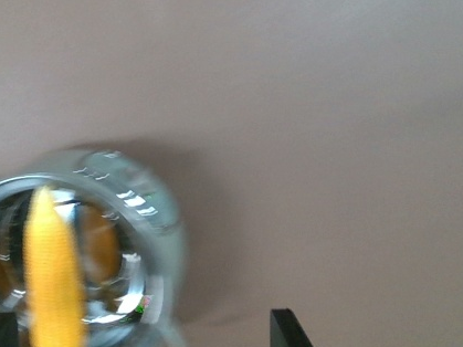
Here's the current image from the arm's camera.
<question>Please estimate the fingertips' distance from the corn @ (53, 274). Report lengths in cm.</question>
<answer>28.1</answer>
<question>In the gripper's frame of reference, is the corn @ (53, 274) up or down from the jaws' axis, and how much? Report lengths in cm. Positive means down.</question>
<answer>8.2</answer>
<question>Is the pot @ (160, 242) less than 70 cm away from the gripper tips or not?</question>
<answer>Yep</answer>
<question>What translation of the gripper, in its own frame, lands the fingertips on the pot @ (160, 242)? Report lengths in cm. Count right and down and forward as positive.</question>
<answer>-0.1, 5.6, 26.8</answer>
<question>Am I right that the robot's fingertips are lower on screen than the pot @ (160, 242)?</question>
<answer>Yep</answer>
